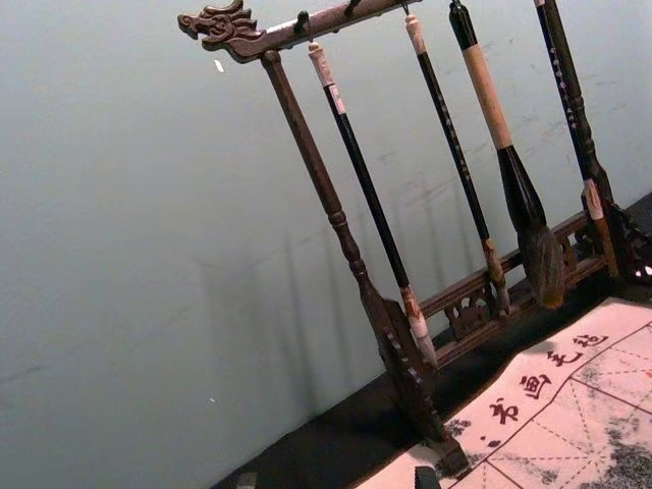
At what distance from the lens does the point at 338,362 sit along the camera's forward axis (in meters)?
0.41

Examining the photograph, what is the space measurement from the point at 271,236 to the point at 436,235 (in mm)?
175

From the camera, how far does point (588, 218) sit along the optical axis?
12.71 inches

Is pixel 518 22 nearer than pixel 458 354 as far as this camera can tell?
No

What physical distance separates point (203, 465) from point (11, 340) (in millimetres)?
196

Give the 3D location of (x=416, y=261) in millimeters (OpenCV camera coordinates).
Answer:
(93, 24, 421)

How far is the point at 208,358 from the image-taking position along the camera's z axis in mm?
368

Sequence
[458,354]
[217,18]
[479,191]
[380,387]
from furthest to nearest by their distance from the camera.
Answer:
1. [479,191]
2. [380,387]
3. [458,354]
4. [217,18]

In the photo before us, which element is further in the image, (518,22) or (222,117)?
(518,22)

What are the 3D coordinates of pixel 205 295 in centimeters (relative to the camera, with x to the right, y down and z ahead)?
(-11.1, 5.2, 36.4)

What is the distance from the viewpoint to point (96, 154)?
329 millimetres

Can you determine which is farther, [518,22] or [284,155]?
[518,22]

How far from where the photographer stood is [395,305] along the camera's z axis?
0.27m

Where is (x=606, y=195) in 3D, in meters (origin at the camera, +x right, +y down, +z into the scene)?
(0.217, -0.034, 0.309)

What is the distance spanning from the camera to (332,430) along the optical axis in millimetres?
306

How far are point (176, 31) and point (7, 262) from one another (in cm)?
23.5

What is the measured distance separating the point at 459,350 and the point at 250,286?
0.19m

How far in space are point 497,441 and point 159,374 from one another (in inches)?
10.98

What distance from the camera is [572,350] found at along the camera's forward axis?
26.2 cm

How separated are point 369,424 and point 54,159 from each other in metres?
0.32

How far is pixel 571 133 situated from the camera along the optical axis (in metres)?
0.30

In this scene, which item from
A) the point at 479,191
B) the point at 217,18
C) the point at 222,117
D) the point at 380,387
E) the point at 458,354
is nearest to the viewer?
the point at 217,18

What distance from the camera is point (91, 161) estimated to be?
329mm
